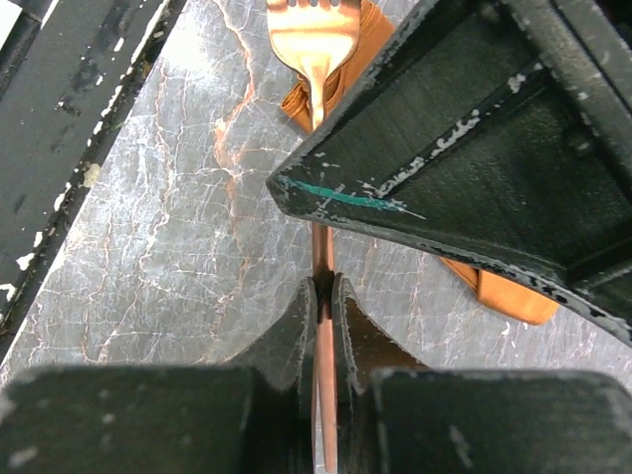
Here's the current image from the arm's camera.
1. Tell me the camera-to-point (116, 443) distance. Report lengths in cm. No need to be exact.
about 3 cm
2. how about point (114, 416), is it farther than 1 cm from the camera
yes
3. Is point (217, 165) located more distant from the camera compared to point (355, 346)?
yes
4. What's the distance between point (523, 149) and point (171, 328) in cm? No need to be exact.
about 22 cm
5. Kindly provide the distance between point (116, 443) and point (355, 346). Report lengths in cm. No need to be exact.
about 6 cm
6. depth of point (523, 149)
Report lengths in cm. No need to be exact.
about 9 cm
